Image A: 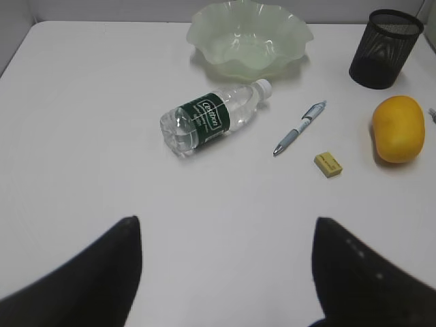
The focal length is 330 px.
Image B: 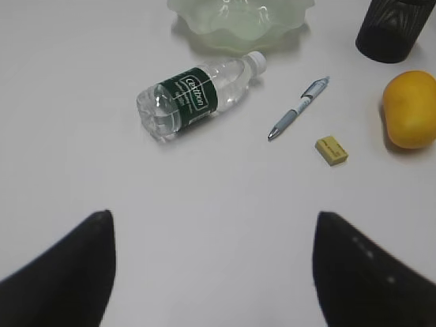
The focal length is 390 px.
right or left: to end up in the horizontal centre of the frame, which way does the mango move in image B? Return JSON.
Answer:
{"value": "left"}
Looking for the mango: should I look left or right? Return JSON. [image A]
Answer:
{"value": "right"}
